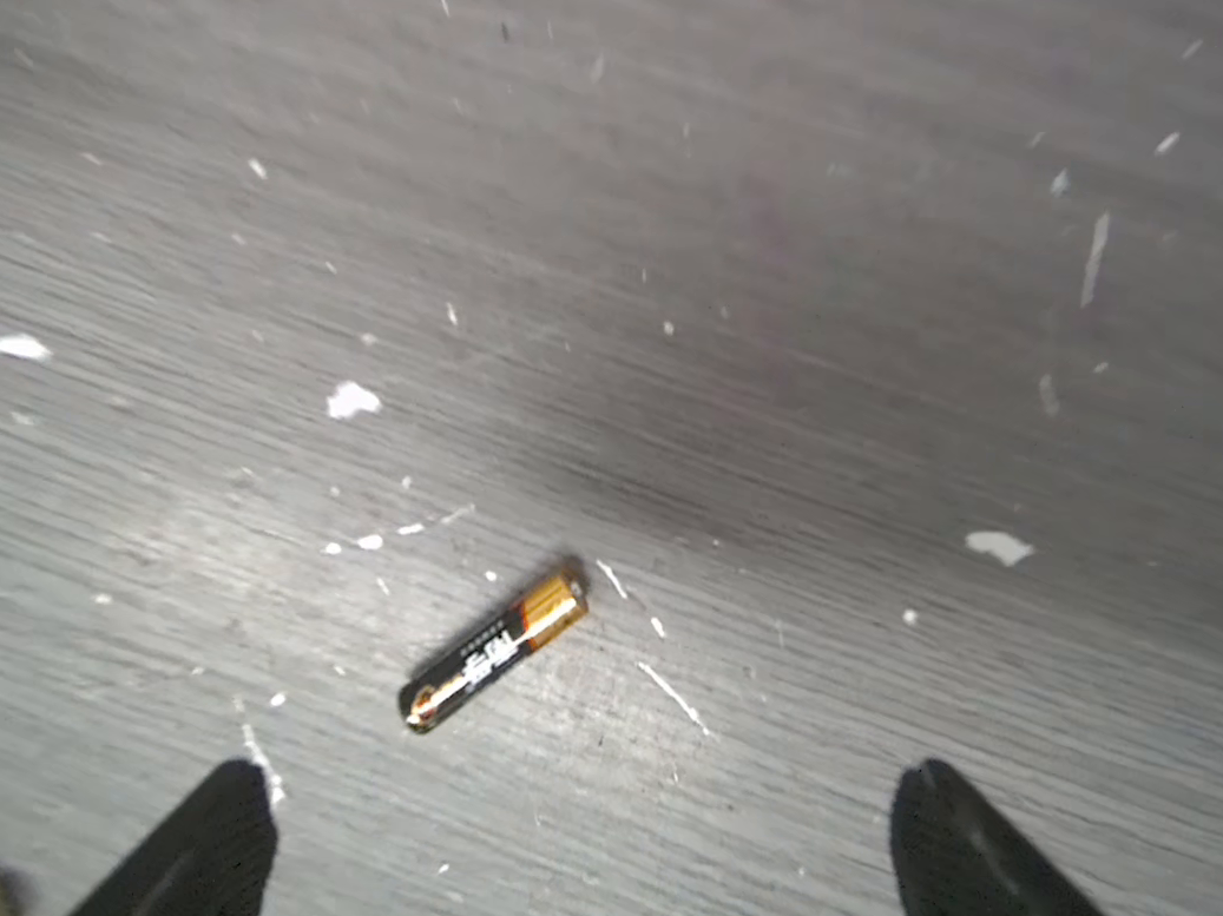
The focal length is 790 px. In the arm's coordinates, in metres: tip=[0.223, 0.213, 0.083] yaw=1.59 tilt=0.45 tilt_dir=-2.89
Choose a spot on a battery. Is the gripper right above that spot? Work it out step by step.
Battery: at (546, 607)
Going straight down, the gripper lands at: (615, 594)
Gap right in the image ≈ -0.013 m
Gap up in the image ≈ 0.000 m
Image right, in the arm's axes = (cos(yaw), sin(yaw)) = (cos(1.59), sin(1.59)) = (-0.019, 1.000)
Image up, in the arm's axes = (-sin(yaw), cos(yaw)) = (-1.000, -0.019)
Move = gap right × image right + gap up × image up = -0.013 × (-0.019, 1.000) + 0.000 × (-1.000, -0.019) = (0.000, -0.013) m
New position = tip + move = (0.223, 0.213) + (0.000, -0.013) = (0.223, 0.200) m
Distance to move = √(0.000² + (-0.013)²) = 0.013 m
Lined up (within 0.02 m)? 0.013 < 0.02, so yes
